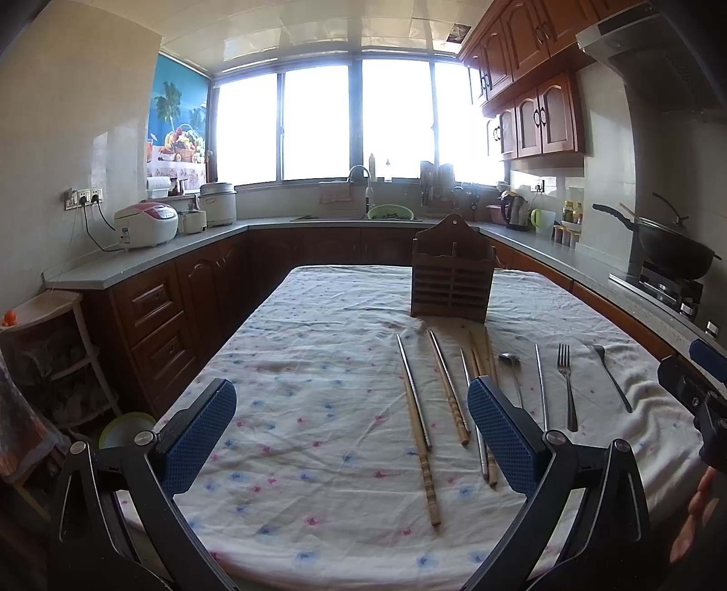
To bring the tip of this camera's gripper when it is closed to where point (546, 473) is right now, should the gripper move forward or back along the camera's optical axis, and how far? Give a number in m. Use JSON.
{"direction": "back", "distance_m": 0.084}

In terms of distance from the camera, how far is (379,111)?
1.97 m

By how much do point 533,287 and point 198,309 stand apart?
4.385 feet

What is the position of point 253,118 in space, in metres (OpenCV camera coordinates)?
(-0.872, -1.625, 2.049)

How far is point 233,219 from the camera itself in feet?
5.83

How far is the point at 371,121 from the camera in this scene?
2.01 metres

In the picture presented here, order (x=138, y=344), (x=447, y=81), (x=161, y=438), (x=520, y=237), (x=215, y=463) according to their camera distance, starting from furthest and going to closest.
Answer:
1. (x=447, y=81)
2. (x=520, y=237)
3. (x=138, y=344)
4. (x=215, y=463)
5. (x=161, y=438)

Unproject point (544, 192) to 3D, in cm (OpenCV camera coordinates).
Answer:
(134.1, -72.5, 149.0)

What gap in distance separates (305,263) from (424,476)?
158.1 cm

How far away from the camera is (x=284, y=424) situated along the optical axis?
0.26 meters

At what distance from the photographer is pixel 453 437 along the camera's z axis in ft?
0.78

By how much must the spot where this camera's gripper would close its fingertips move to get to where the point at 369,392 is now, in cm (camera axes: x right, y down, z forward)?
(2.2, 7.3, 17.9)

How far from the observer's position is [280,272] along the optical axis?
1.73 meters

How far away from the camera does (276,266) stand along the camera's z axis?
1723 millimetres

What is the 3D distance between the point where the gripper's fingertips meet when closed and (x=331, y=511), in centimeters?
13.5

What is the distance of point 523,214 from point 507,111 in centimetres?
73.1

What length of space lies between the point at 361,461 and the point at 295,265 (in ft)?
5.15

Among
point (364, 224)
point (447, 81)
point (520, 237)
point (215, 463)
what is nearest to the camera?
point (215, 463)

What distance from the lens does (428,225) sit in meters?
1.55

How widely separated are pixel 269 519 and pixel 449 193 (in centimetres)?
204.6

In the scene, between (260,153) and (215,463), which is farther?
(260,153)

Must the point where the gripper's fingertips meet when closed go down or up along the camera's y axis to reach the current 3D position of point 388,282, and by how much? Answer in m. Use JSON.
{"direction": "up", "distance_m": 0.072}

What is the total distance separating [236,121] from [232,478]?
2757 millimetres

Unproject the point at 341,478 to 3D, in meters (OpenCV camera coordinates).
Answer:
(-0.007, 0.151, 0.200)

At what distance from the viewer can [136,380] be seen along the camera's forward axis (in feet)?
2.49

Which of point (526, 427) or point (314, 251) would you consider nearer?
point (526, 427)
